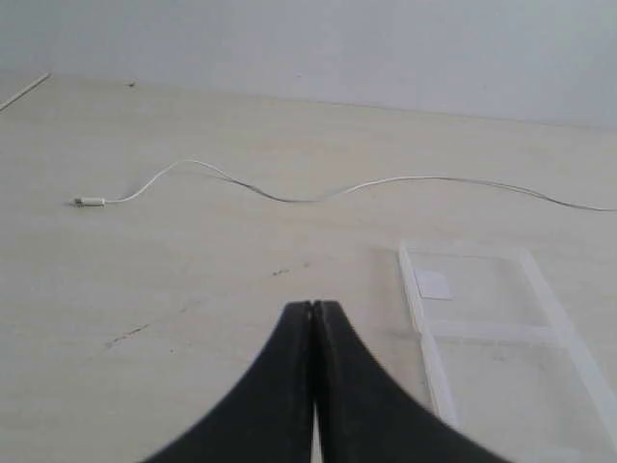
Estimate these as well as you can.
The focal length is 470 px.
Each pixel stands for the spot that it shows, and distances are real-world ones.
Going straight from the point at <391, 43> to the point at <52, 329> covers 0.515 meters.
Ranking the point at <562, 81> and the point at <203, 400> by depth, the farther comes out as the point at <562, 81>.
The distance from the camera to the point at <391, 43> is 0.631 meters.
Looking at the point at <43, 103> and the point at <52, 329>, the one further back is the point at <43, 103>.
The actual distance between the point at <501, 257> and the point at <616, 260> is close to 0.110 meters.
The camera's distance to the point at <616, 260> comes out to 0.445 meters.
